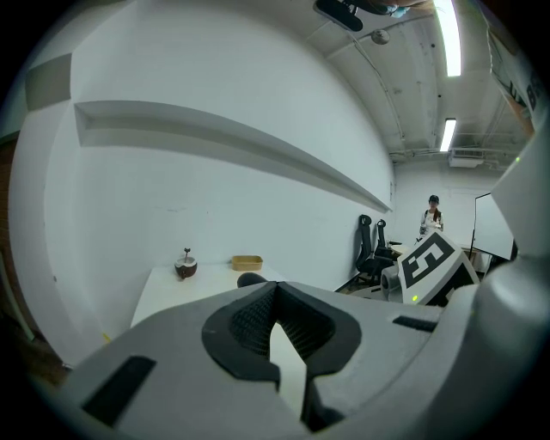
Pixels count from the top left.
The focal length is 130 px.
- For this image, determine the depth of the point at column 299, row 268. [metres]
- Estimated at 1.081 metres.
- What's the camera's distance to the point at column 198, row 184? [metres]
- It's roughly 0.594 metres from the lens.
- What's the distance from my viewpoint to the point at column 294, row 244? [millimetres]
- 1010 millimetres, roughly.
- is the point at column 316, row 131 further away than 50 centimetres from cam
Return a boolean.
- True
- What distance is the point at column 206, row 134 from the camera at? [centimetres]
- I'd estimate 58.0 centimetres.
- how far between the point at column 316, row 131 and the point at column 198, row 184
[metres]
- Close to 0.889 metres.
